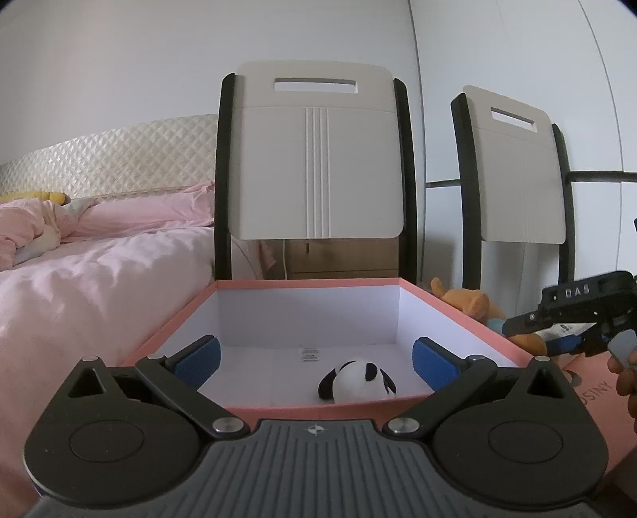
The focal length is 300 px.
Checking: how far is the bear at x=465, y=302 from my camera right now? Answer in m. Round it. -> 0.29 metres.
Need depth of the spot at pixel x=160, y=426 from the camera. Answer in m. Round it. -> 0.05 metres.
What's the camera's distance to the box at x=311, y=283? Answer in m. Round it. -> 0.47 metres.
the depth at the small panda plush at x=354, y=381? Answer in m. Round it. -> 0.27 metres.
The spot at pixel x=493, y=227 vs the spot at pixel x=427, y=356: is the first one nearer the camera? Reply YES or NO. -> NO.
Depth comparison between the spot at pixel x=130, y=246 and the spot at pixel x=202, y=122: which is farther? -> The spot at pixel x=202, y=122.
